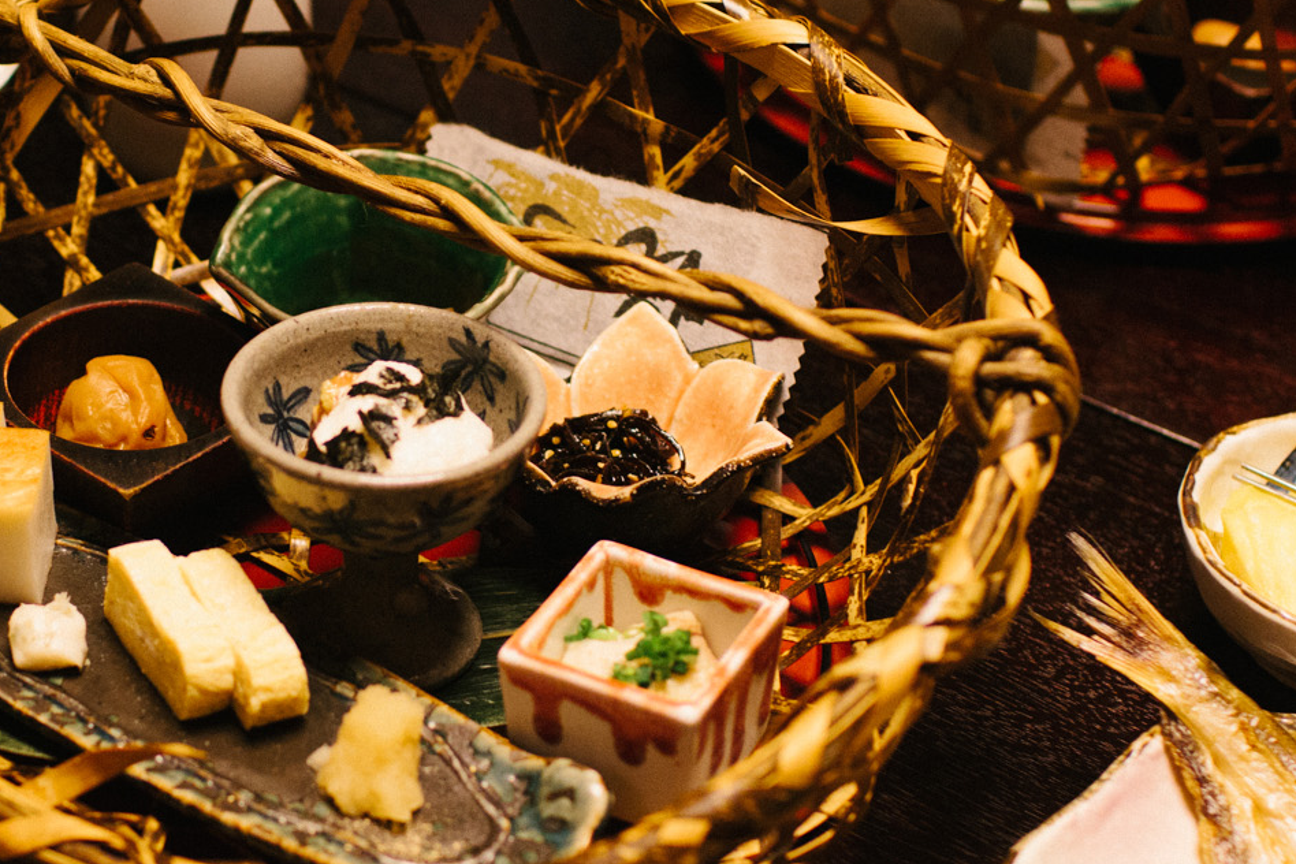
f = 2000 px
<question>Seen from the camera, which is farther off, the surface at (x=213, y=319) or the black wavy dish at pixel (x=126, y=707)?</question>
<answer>The surface at (x=213, y=319).</answer>
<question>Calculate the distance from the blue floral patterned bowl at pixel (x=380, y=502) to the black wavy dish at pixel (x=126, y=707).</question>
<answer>About 6.9 cm.</answer>
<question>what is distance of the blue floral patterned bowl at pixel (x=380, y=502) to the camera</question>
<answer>About 40.1 cm.</answer>
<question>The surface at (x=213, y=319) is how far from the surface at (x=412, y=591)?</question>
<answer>About 9.1 cm.</answer>
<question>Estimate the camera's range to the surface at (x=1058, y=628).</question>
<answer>About 45.2 cm.</answer>
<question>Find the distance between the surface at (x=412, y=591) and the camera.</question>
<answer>About 43.6 cm.</answer>
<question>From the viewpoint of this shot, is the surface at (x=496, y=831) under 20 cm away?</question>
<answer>No.</answer>
